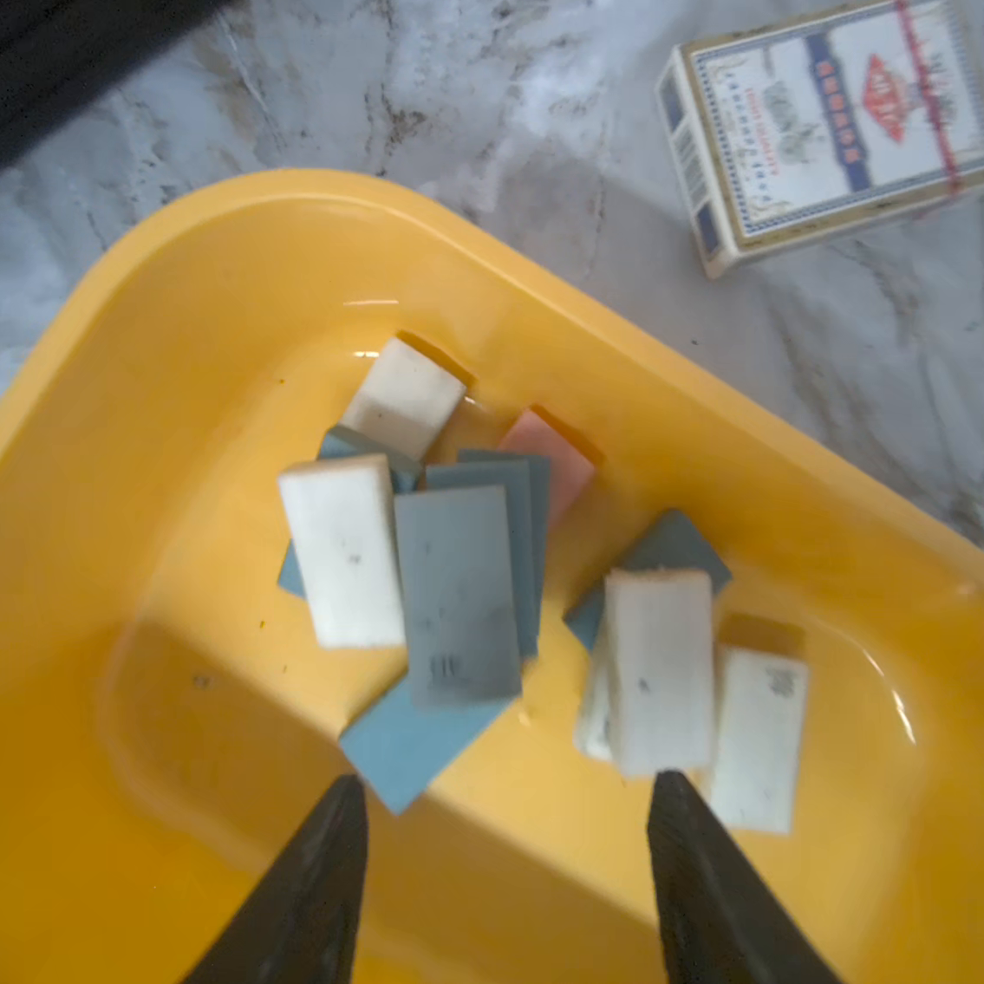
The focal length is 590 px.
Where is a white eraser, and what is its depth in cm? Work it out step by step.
Position in the image: (335, 495)
Endpoints: (332, 460), (357, 648)
Apparent size = √((357 − 332)² + (648 − 460)²) = 190 px
Real size ≈ 4.4 cm
Depth = focal length × real size ÷ apparent size = 590 × 4.4 ÷ 190 = 13.7 cm
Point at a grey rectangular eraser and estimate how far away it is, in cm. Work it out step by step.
Position in the image: (451, 524)
Endpoints: (404, 601), (513, 591)
Apparent size = √((513 − 404)² + (601 − 591)²) = 109 px
Real size ≈ 2.4 cm
Depth = focal length × real size ÷ apparent size = 590 × 2.4 ÷ 109 = 13.0 cm
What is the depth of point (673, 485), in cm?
15.9
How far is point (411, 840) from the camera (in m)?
0.16
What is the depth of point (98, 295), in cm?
10.4
